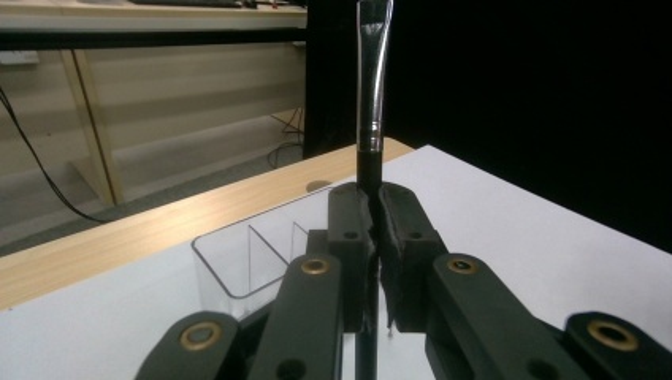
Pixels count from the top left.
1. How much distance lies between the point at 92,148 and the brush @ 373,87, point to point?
146.0cm
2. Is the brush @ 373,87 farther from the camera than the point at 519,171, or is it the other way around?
The point at 519,171
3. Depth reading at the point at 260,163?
189.9cm
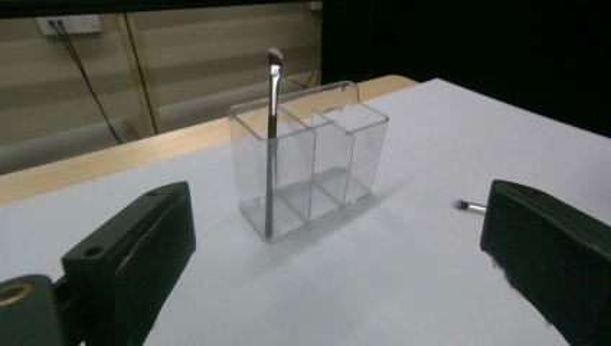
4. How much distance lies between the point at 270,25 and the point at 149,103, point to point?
70.0cm
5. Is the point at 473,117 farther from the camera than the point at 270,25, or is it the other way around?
The point at 270,25
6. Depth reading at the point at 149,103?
136.9cm
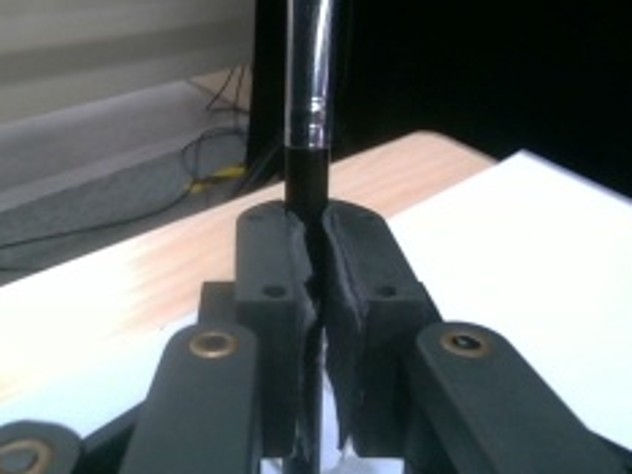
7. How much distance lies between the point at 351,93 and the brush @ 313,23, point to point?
140.2cm
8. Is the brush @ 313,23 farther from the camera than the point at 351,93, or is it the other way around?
The point at 351,93
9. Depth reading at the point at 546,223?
47.3cm
